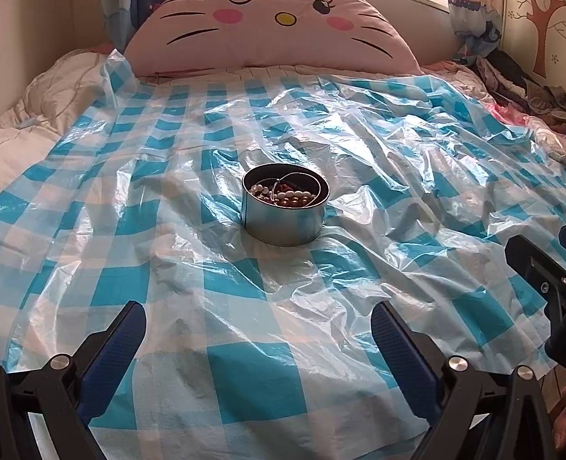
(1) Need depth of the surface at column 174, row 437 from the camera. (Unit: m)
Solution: Depth: 0.131 m.
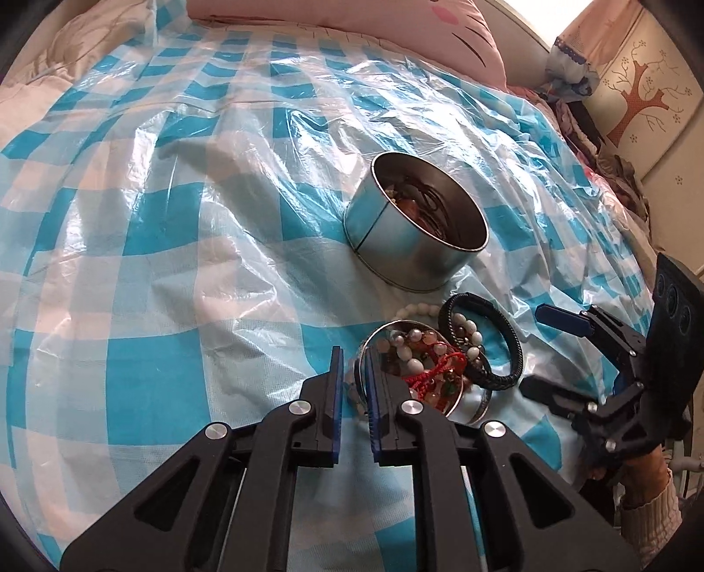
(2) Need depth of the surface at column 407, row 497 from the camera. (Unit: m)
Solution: Depth: 0.089 m.
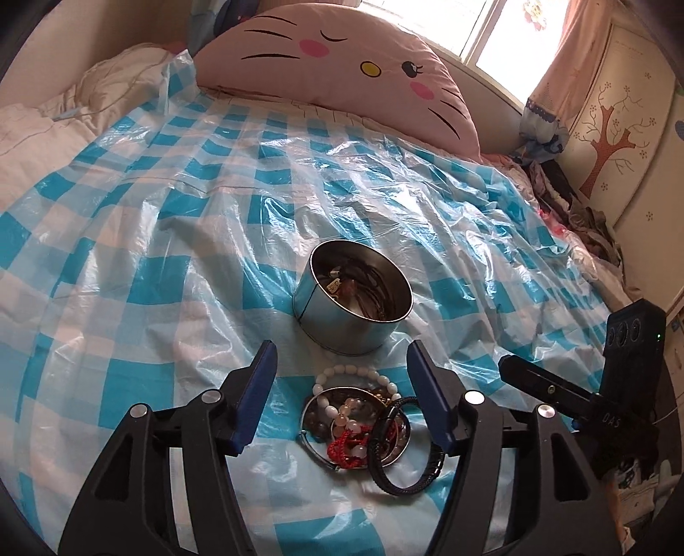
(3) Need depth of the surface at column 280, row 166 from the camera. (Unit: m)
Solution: Depth: 0.402 m.
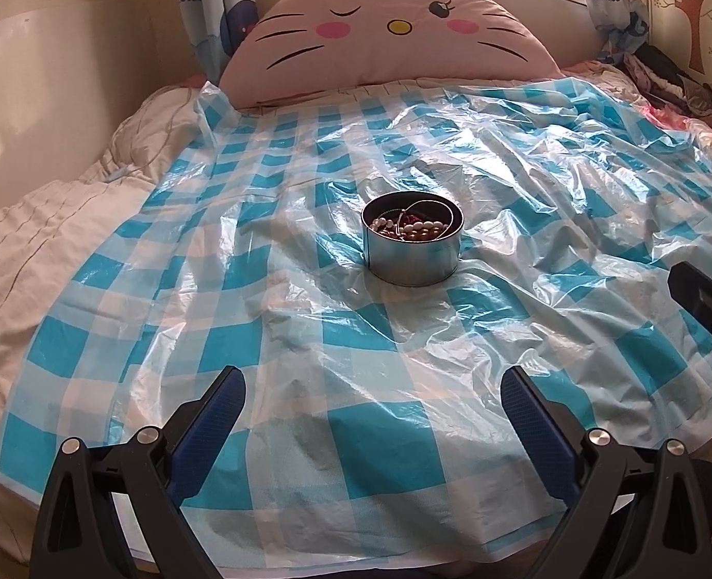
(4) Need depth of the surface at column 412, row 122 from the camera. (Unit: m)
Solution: Depth: 0.596 m.
